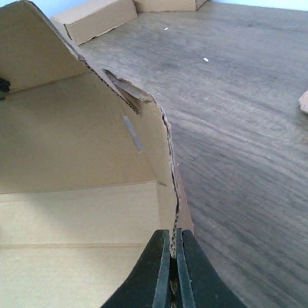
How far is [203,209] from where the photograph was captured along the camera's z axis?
0.233 metres

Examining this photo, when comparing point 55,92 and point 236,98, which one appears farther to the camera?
point 236,98

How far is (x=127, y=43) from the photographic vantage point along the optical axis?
537 millimetres

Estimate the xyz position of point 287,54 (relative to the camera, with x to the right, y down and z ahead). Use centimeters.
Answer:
(21.0, -15.6, 37.8)

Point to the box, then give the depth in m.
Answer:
(61, 167), 0.188 m

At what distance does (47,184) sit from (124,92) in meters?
0.120

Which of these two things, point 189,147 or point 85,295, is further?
point 189,147

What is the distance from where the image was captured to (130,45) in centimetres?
52.8

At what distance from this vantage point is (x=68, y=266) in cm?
19.6

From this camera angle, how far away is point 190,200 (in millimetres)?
242

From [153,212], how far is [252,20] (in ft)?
1.570

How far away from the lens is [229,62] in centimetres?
39.9

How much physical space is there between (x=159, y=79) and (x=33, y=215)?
282 millimetres

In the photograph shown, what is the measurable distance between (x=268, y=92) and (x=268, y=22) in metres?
0.230

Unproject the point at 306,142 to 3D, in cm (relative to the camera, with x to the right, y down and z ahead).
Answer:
(16.3, -1.2, 25.7)

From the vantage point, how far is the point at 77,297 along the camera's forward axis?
0.179m

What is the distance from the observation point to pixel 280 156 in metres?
0.253
